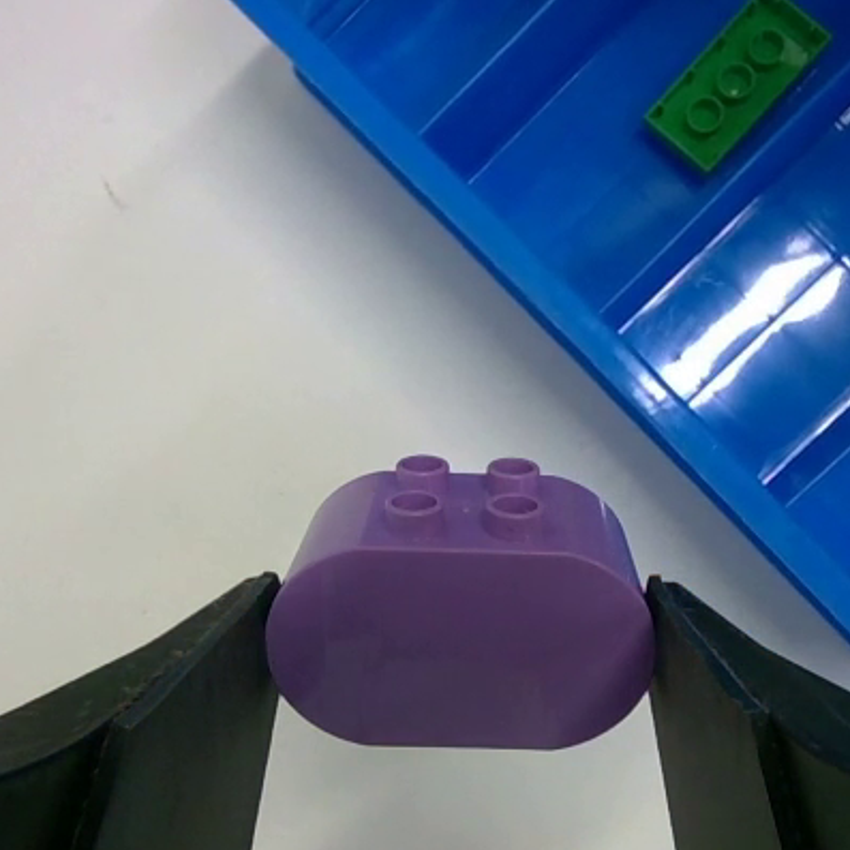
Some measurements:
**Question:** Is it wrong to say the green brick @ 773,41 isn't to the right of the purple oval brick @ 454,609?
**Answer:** yes

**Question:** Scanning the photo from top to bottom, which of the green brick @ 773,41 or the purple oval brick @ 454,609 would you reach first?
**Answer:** the green brick

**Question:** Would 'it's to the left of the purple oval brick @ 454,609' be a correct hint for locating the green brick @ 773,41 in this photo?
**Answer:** no

